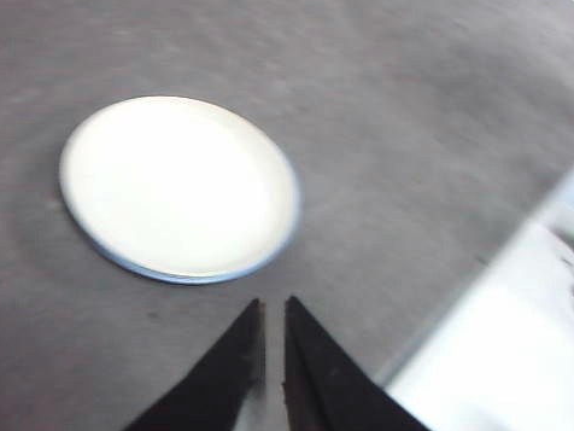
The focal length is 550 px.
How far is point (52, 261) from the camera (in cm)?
44.8
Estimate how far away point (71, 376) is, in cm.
39.5
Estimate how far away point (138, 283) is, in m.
0.452
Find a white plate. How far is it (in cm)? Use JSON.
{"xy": [176, 187], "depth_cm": 51.1}
